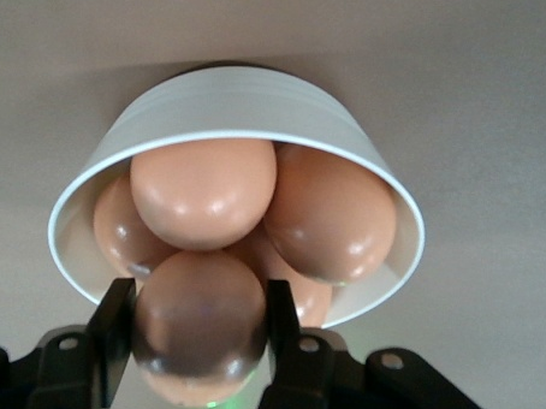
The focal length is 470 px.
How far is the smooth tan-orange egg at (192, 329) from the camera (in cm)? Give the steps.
Actual size ≈ 3.6 cm
Opposite edges: (134, 329), (266, 329)
Size in the image = 266 - 134 = 132 px
Depth = focal length * actual size / size in the image = 470 * 3.6 / 132 = 12.8 cm
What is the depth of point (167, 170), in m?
0.118
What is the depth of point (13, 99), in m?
0.162
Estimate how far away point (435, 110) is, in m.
0.164
